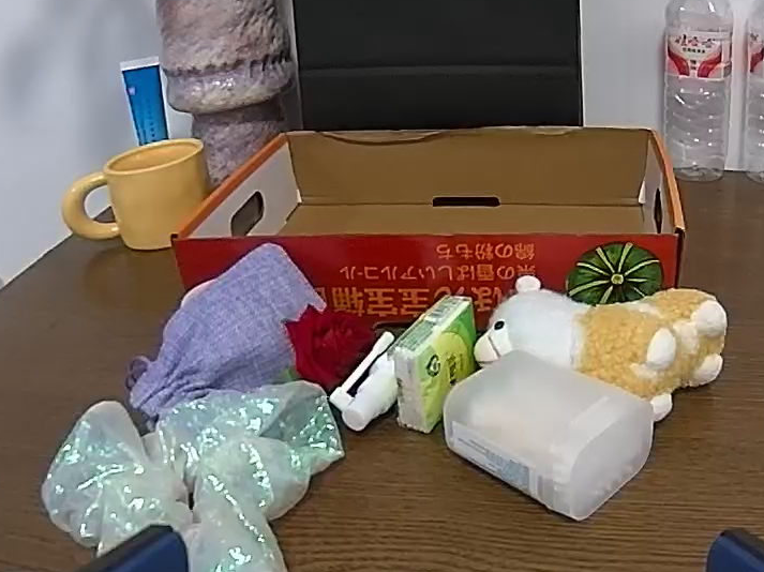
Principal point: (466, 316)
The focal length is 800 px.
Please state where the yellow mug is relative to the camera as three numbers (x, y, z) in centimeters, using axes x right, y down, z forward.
(-25.8, -14.1, 65.6)

